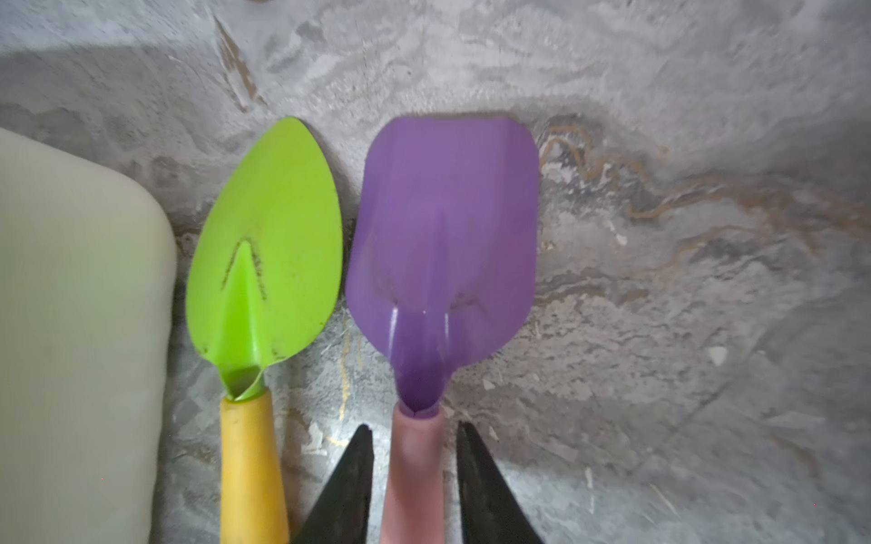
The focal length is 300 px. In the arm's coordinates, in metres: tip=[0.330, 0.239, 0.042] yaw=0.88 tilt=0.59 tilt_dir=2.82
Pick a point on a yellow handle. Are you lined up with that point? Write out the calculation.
Yellow handle: at (250, 467)
Spot straight below the gripper: (419, 442)
Offset right in the image ≈ -0.063 m
Offset up in the image ≈ -0.015 m
Image right, in the arm's axes = (cos(yaw), sin(yaw)) = (cos(0.88), sin(0.88)) = (0.637, 0.771)
Image up, in the arm's axes = (-sin(yaw), cos(yaw)) = (-0.771, 0.637)
Move = offset right × image right + offset up × image up = -0.063 × (0.637, 0.771) + (-0.015) × (-0.771, 0.637) = (-0.029, -0.058) m
Target = tip + move = (0.330, 0.239) + (-0.029, -0.058) = (0.301, 0.181) m
Distance to move = √((-0.029)² + (-0.058)²) = 0.065 m
Lined up (within 0.02 m)? 0.065 ≥ 0.02, so no
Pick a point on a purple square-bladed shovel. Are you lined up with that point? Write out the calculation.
Purple square-bladed shovel: at (443, 225)
Spot straight below the gripper: (419, 442)
Offset right in the image ≈ 0.006 m
Offset up in the image ≈ 0.065 m
Image right, in the arm's axes = (cos(yaw), sin(yaw)) = (cos(0.88), sin(0.88)) = (0.637, 0.771)
Image up, in the arm's axes = (-sin(yaw), cos(yaw)) = (-0.771, 0.637)
Move = offset right × image right + offset up × image up = 0.006 × (0.637, 0.771) + 0.065 × (-0.771, 0.637) = (-0.046, 0.046) m
Target = tip + move = (0.330, 0.239) + (-0.046, 0.046) = (0.284, 0.285) m
Distance to move = √((-0.046)² + 0.046²) = 0.065 m
Lined up (within 0.02 m)? 0.065 ≥ 0.02, so no
